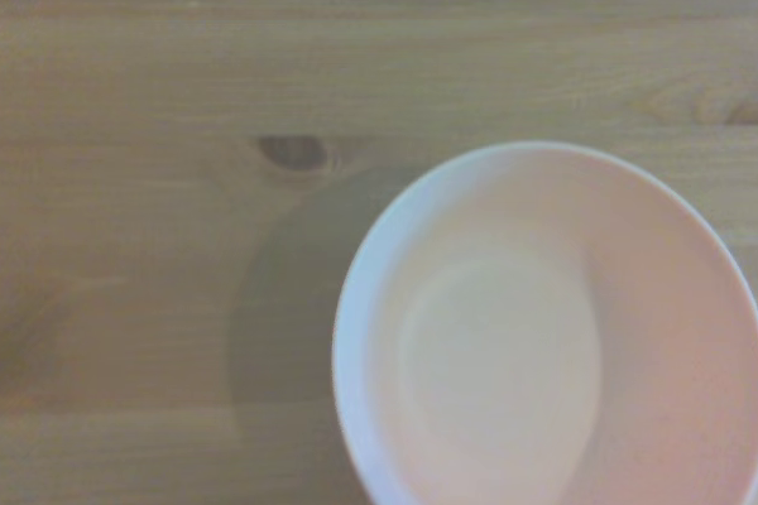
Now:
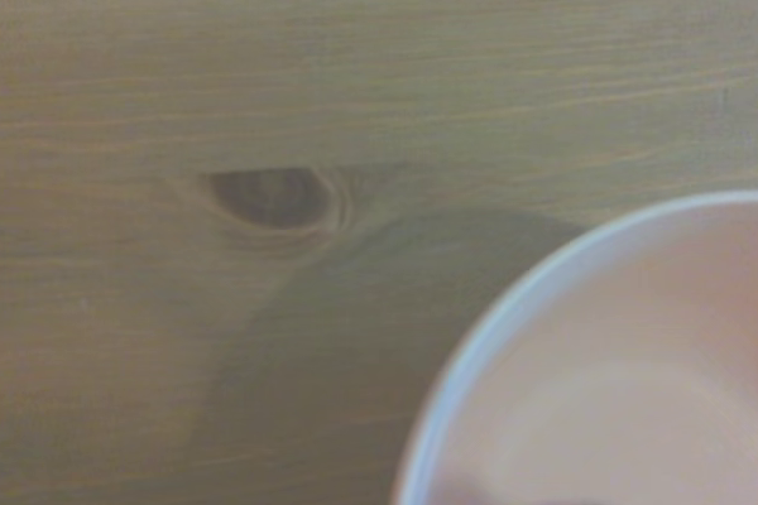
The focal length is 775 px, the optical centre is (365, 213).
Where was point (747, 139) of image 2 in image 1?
[589, 129]
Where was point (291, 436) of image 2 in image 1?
[298, 287]
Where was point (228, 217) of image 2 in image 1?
[267, 162]
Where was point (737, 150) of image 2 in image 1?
[582, 136]
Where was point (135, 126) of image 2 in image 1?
[216, 108]
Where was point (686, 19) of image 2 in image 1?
[556, 55]
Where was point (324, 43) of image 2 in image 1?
[329, 63]
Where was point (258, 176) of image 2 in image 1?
[286, 139]
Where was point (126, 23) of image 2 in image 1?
[213, 47]
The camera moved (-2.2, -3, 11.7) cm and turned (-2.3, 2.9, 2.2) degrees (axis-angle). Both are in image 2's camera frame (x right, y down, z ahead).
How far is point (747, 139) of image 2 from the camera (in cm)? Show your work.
In image 1: (589, 129)
Lens distortion: small
With the camera's turn undone = (589, 129) rotated by (2.3, -2.9, -2.2) degrees = (544, 91)
Parallax in x = 544 - 747 = -203 px
Pixels from centre = 544 - 365 = 179 px
Depth = (focal length * move right - pixels from centre * move ahead) / parallax = (775 * (-2.2) - 179 * 11.7) / (-203) = (-1705 - 2094.3) / (-203) = -3799.3 / (-203) = 18.7 cm
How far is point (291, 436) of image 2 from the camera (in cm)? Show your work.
In image 1: (298, 287)
Lens distortion: small
With the camera's turn undone = (298, 287) rotated by (2.3, -2.9, -2.2) degrees = (261, 259)
Parallax in y = 259 - 436 = -177 px
Pixels from centre = 259 - 213 = 46 px
Depth = (focal length * move down - pixels from centre * move ahead) / parallax = (775 * (-3) - 46 * 11.7) / (-177) = (-2325 - 538.2) / (-177) = -2863.2 / (-177) = 16.2 cm
